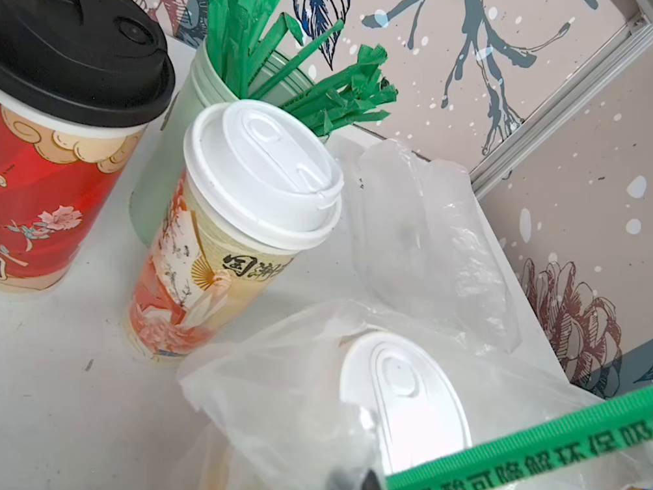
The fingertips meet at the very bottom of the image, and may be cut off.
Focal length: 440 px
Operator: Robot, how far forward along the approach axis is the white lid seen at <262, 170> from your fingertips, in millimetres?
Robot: Approximately 139 mm
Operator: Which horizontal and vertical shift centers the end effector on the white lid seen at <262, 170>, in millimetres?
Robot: Left: 41 mm, then up: 22 mm
